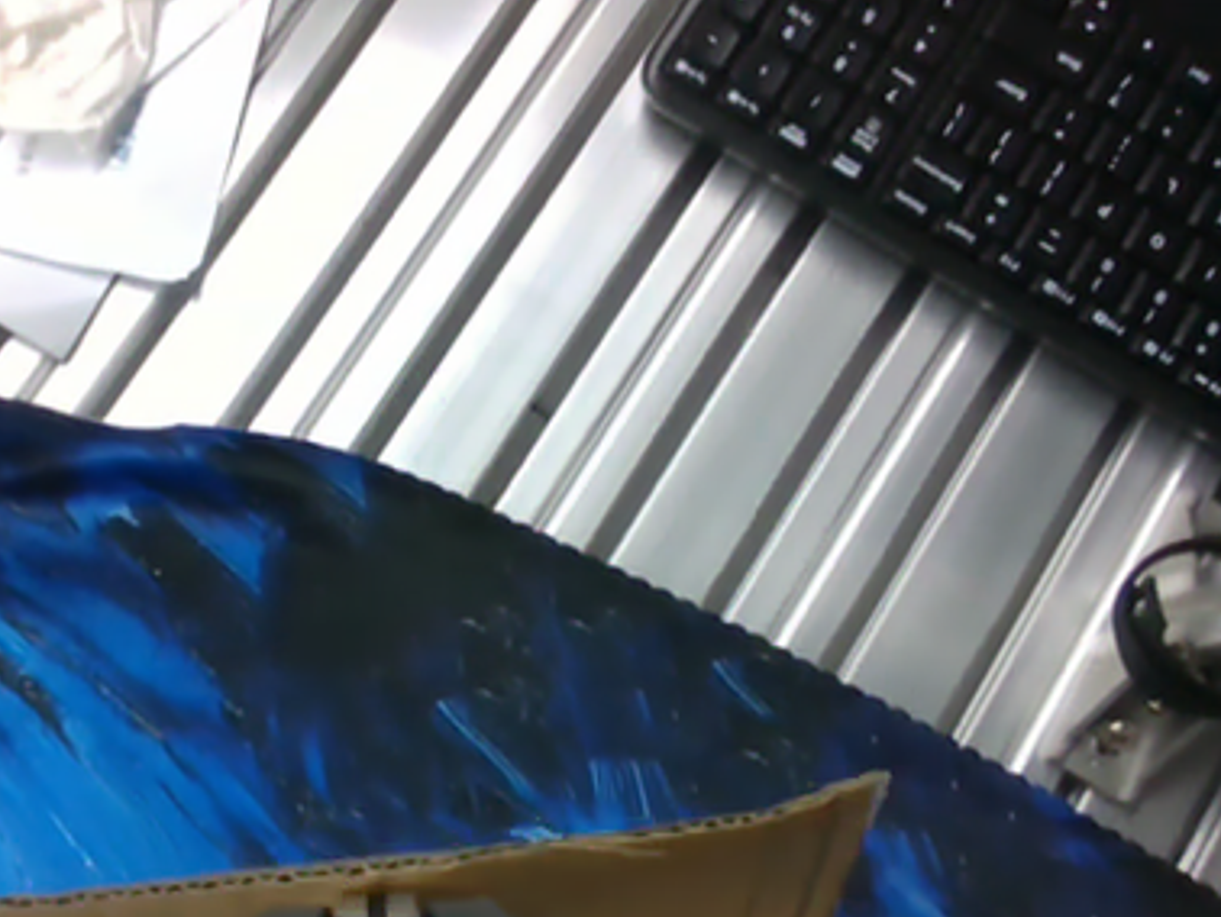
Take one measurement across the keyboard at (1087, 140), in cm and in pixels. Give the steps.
Actual size ≈ 10.4 cm
Edge pixels: (989, 303), (1155, 29)
Size in pixels = √((1155 − 989)² + (303 − 29)²) = 320 px
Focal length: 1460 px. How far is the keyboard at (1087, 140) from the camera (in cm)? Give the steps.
Distance = focal length × actual size ÷ size in pixels = 1460 × 10.4 ÷ 320 = 47.5 cm
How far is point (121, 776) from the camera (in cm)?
43.5
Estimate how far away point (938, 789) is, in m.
0.44
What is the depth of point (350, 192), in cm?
47.0
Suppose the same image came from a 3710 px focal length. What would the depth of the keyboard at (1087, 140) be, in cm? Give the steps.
Distance = focal length × actual size ÷ size in pixels = 3710 × 10.4 ÷ 320 = 120.6 cm
